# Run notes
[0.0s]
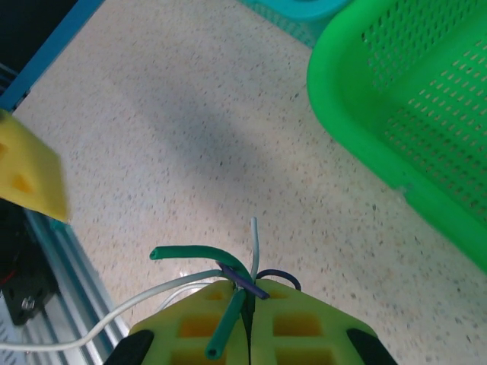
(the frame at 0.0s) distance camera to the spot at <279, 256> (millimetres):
268
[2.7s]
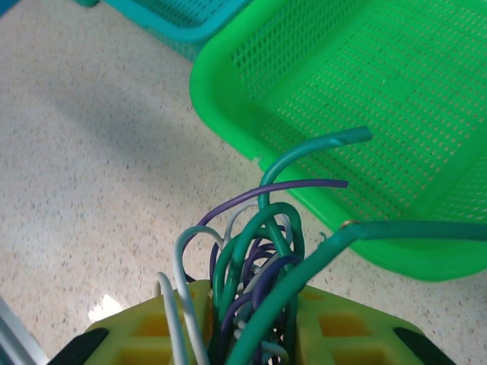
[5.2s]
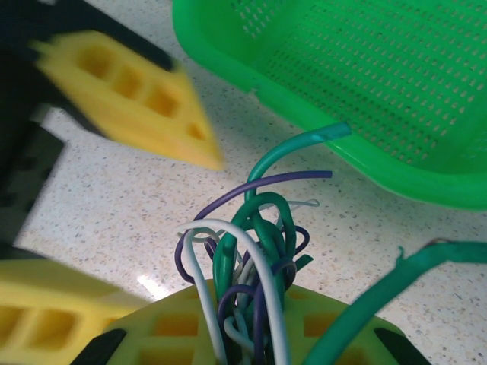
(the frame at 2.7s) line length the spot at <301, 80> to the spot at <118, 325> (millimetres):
326
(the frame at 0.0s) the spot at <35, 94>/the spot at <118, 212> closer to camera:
spot at <118, 212>
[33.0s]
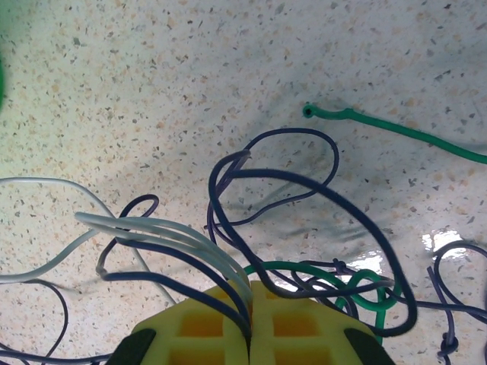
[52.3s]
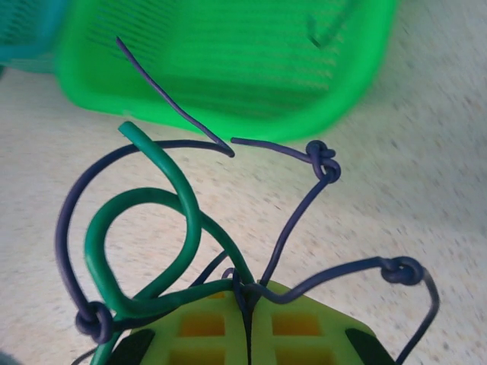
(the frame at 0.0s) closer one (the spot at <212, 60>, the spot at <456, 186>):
spot at <456, 186>
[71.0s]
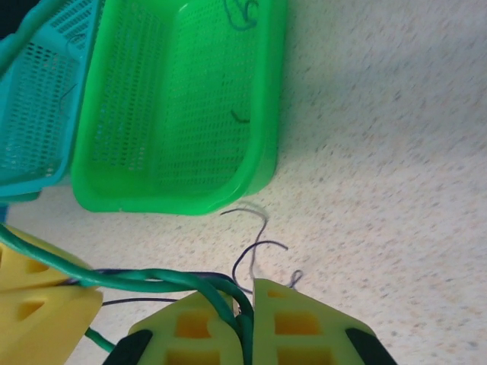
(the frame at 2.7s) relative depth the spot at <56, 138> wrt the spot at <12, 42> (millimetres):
-78
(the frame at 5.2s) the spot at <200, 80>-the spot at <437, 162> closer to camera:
spot at <437, 162>
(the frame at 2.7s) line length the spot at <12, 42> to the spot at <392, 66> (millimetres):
543
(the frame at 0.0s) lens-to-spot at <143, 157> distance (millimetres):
359
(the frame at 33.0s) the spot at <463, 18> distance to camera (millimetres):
104
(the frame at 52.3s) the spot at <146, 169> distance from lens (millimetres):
317
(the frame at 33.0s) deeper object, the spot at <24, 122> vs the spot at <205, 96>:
spot at <24, 122>
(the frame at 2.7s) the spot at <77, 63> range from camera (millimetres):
415
